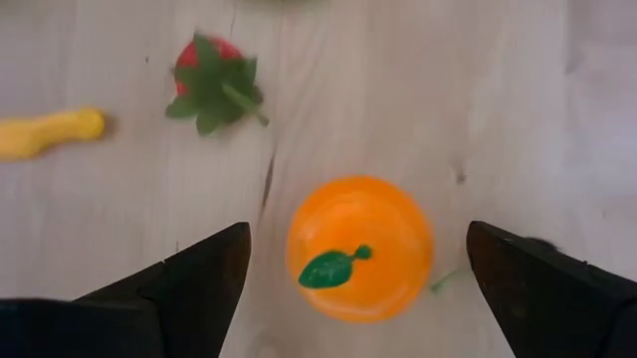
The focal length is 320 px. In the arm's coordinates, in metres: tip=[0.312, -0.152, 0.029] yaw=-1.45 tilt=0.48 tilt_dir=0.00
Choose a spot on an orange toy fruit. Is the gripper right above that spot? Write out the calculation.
Orange toy fruit: pixel (359, 238)
Where the gripper would land: (351, 238)
Offset right in the picture ≈ 0.001 m
Offset up in the picture ≈ 0.000 m
Picture right, in the arm's axes = (cos(yaw), sin(yaw)) = (cos(-1.45), sin(-1.45)) = (0.121, -0.993)
Picture up, in the arm's axes = (-sin(yaw), cos(yaw)) = (0.993, 0.121)
Move = offset right × picture right + offset up × picture up = 0.001 × (0.121, -0.993) + 0.000 × (0.993, 0.121) = (0.000, -0.001) m
New position = tip + move = (0.312, -0.152) + (0.000, -0.001) = (0.312, -0.153) m
Distance to move = √(0.000² + (-0.001)²) = 0.001 m
Lined up (within 0.02 m)? 0.001 < 0.02, so yes
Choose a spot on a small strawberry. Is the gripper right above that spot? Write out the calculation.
Small strawberry: pixel (220, 97)
Where the gripper would land: (351, 238)
Offset right in the picture ≈ -0.048 m
Offset up in the picture ≈ 0.053 m
Picture right, in the arm's axes = (cos(yaw), sin(yaw)) = (cos(-1.45), sin(-1.45)) = (0.121, -0.993)
Picture up, in the arm's axes = (-sin(yaw), cos(yaw)) = (0.993, 0.121)
Move = offset right × picture right + offset up × picture up = -0.048 × (0.121, -0.993) + 0.053 × (0.993, 0.121) = (0.047, 0.054) m
New position = tip + move = (0.312, -0.152) + (0.047, 0.054) = (0.359, -0.098) m
Distance to move = √(0.047² + 0.054²) = 0.072 m
Lined up (within 0.02 m)? 0.072 ≥ 0.02, so no
